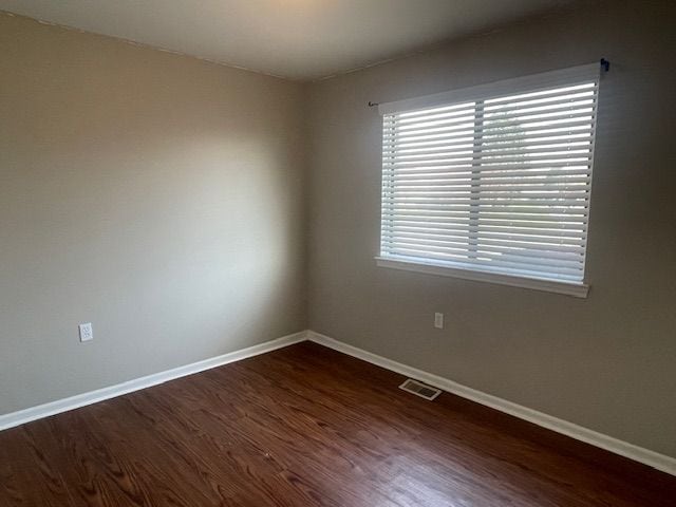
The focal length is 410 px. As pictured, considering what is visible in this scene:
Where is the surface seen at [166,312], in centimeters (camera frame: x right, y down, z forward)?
(-127, 43, 302)

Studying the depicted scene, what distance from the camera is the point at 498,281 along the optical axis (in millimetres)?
2584

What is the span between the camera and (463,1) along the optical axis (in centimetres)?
210

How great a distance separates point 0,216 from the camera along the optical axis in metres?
2.31

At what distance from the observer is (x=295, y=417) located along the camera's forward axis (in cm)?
254

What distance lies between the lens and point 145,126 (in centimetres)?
279

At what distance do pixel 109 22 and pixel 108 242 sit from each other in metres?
1.32

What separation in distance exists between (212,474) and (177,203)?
1.84 meters

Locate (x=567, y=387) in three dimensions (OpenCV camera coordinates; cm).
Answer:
(132, 77, 235)

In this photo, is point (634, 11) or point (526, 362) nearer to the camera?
point (634, 11)

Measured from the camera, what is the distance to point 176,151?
116 inches

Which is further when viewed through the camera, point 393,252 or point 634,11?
point 393,252

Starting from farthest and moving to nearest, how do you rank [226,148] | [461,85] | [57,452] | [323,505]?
[226,148] → [461,85] → [57,452] → [323,505]

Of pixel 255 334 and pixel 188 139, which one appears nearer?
pixel 188 139

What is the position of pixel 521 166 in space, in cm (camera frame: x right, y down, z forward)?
(109, -52, 244)

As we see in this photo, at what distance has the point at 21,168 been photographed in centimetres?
236

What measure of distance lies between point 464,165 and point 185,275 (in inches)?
85.0

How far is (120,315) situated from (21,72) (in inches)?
61.4

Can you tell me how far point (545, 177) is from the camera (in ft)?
7.72

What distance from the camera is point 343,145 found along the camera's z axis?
3.44 m

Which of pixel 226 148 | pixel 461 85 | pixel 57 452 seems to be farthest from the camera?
pixel 226 148

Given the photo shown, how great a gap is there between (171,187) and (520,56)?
2.43 meters

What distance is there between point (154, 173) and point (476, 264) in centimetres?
230
